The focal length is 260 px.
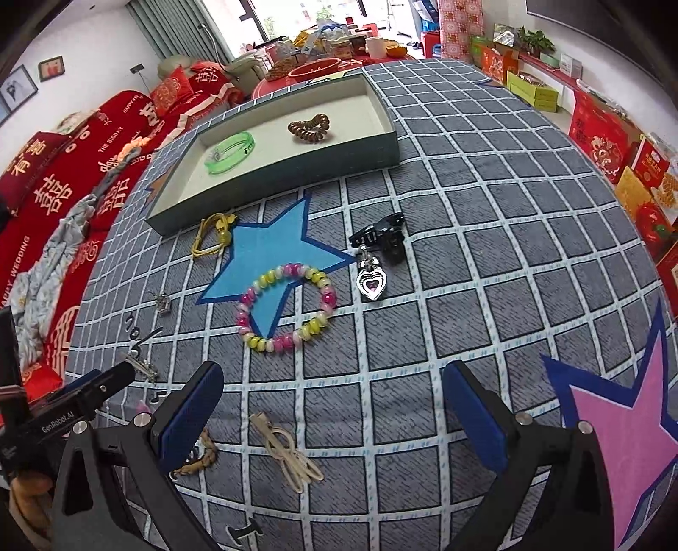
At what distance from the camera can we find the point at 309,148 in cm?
25.3

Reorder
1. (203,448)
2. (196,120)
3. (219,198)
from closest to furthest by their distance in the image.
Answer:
1. (203,448)
2. (219,198)
3. (196,120)

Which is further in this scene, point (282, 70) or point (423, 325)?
point (282, 70)

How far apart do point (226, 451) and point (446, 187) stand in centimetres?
25.3

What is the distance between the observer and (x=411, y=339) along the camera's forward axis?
0.141 meters

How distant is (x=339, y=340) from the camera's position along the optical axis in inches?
6.05

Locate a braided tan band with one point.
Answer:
(198, 459)

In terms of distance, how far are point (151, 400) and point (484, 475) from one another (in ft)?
0.814

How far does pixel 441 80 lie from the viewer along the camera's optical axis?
0.286 metres

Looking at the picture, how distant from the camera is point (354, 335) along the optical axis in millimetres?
153

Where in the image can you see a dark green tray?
[271,169]

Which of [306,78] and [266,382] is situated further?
[306,78]

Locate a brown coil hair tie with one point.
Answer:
(309, 125)

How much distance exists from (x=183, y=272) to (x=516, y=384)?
28.1 centimetres

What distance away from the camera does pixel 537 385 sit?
10.5cm

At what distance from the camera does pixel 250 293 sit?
18.4cm

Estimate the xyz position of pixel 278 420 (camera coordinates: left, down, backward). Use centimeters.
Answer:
(3.2, 7.8, -14.0)

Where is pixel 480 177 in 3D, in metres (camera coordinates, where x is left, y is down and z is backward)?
(-0.125, -0.094, -0.178)

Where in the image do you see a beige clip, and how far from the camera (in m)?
[286, 451], 0.128 m

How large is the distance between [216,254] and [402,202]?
0.550 ft

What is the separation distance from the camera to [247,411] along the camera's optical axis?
0.147m

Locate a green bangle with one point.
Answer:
(229, 153)
